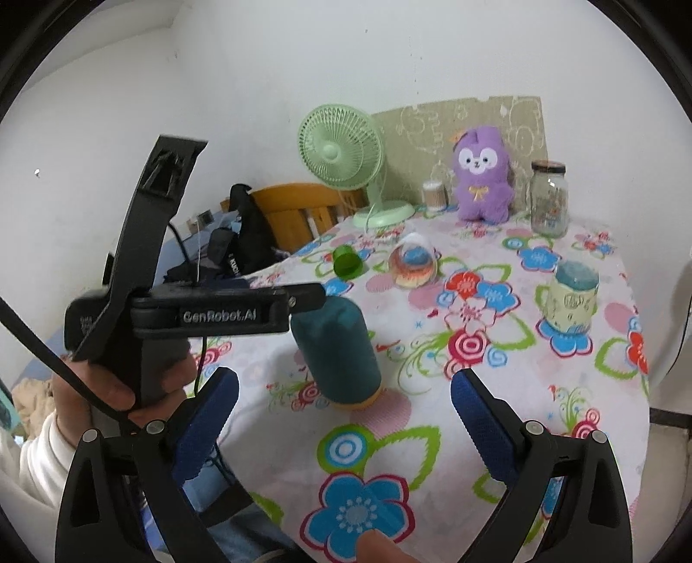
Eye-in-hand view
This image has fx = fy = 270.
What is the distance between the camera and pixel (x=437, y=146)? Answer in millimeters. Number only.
577
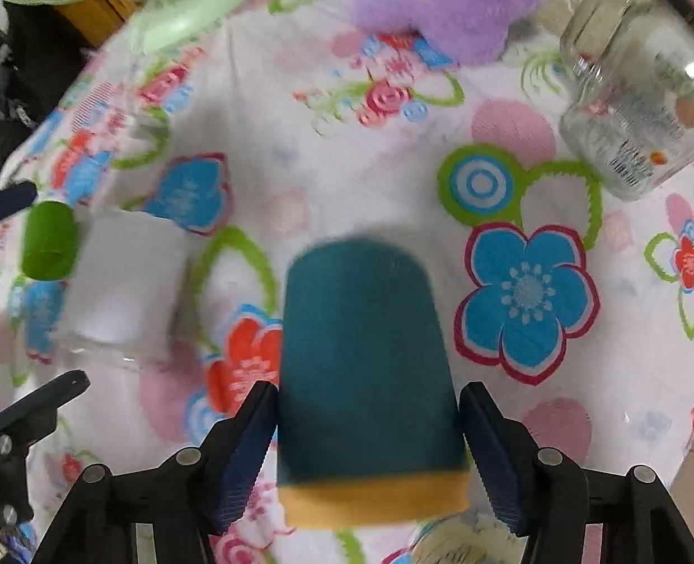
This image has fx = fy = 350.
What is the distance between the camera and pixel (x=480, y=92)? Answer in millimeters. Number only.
194
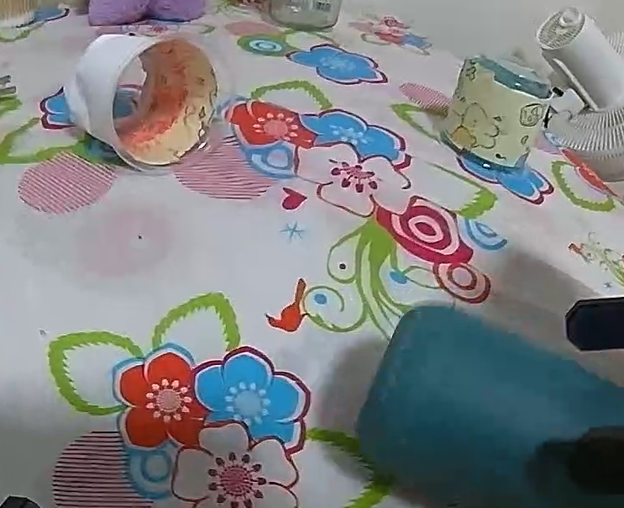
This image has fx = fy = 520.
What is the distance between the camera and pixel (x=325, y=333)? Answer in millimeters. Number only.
209
